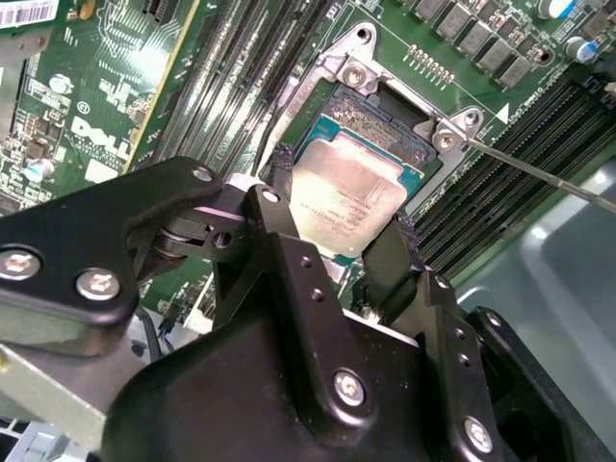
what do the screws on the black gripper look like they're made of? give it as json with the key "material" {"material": "metal"}
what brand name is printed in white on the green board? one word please dell
Which is at less depth: the spot at (411, 351) or the cpu located at (355, 188)? The spot at (411, 351)
Estimate the distance between the camera and the spot at (99, 283). 6.1 centimetres
distance camera the spot at (153, 264) 9.7 centimetres
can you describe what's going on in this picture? a black gripper is reaching in over a green computer motherboard, with its fingers around a square silver processor at the socket. there are long dark memory slots on both sides of the socket, and a thin metal lever sticks out to the right.
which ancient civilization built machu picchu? the inca
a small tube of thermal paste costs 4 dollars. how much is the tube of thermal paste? the tube of thermal paste costs 4 dollars.
what's the real distance the cpu located at (355, 188) to the spot at (475, 24) 7.0 centimetres
